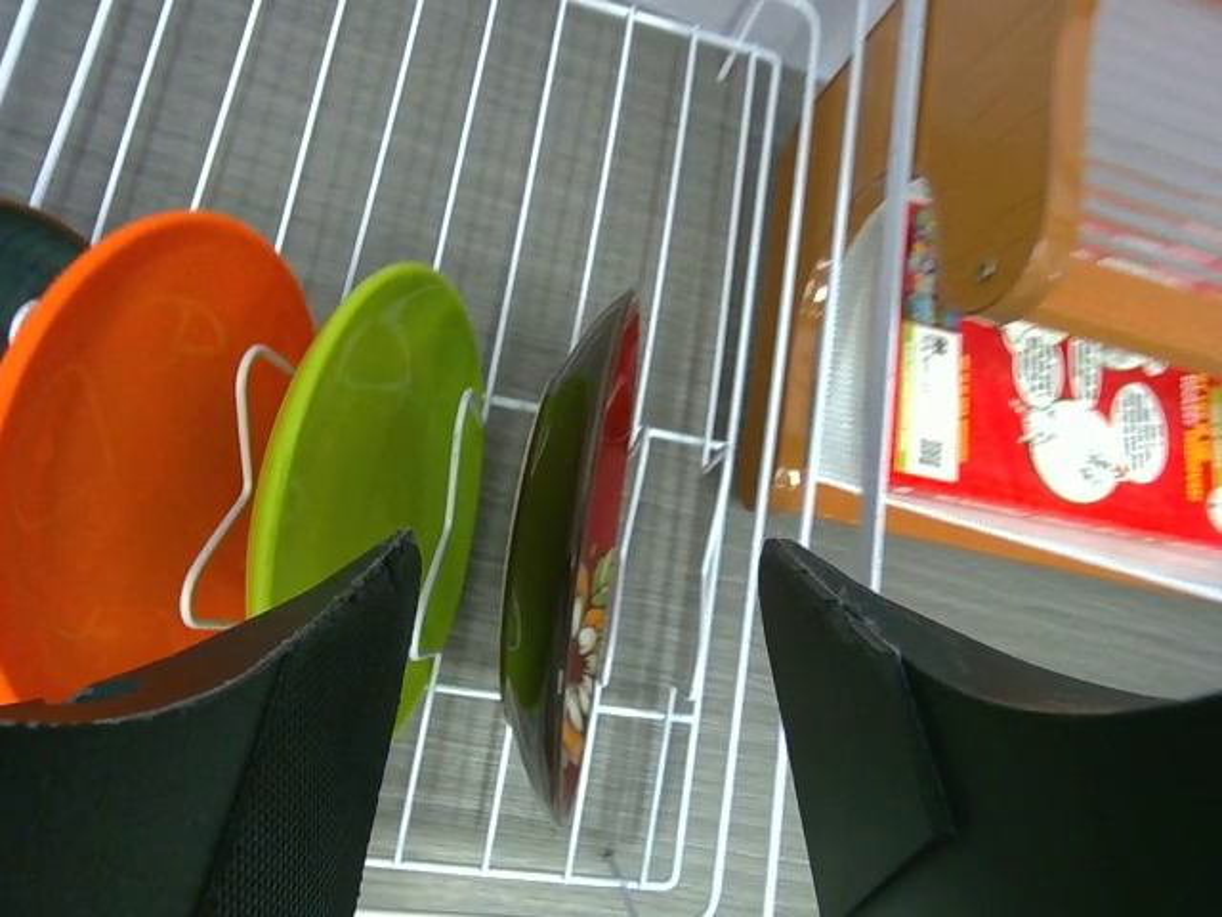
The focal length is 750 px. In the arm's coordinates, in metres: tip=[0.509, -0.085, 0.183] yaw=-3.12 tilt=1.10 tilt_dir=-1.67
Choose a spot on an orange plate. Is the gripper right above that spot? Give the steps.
Orange plate: pixel (121, 472)
Where the gripper would land: (584, 558)
Error right in the image ≈ -0.108 m
Error up in the image ≈ 0.023 m
Image right, in the arm's axes = (cos(yaw), sin(yaw)) = (cos(-3.12), sin(-3.12)) = (-1.000, -0.022)
Image up, in the arm's axes = (-sin(yaw), cos(yaw)) = (0.022, -1.000)
Move = error right × image right + error up × image up = -0.108 × (-1.000, -0.022) + 0.023 × (0.022, -1.000) = (0.109, -0.021) m
Goal = tip + move = (0.509, -0.085) + (0.109, -0.021) = (0.618, -0.106) m
Length of the move = √(0.109² + (-0.021)²) = 0.111 m
Lined up (within 0.02 m)? 0.111 ≥ 0.02, so no
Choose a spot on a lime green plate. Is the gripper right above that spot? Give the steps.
Lime green plate: pixel (354, 472)
Where the gripper would land: (584, 558)
Error right in the image ≈ -0.051 m
Error up in the image ≈ 0.025 m
Image right, in the arm's axes = (cos(yaw), sin(yaw)) = (cos(-3.12), sin(-3.12)) = (-1.000, -0.022)
Image up, in the arm's axes = (-sin(yaw), cos(yaw)) = (0.022, -1.000)
Move = error right × image right + error up × image up = -0.051 × (-1.000, -0.022) + 0.025 × (0.022, -1.000) = (0.052, -0.024) m
Goal = tip + move = (0.509, -0.085) + (0.052, -0.024) = (0.561, -0.109) m
Length of the move = √(0.052² + (-0.024)²) = 0.057 m
Lined up (within 0.02 m)? 0.057 ≥ 0.02, so no
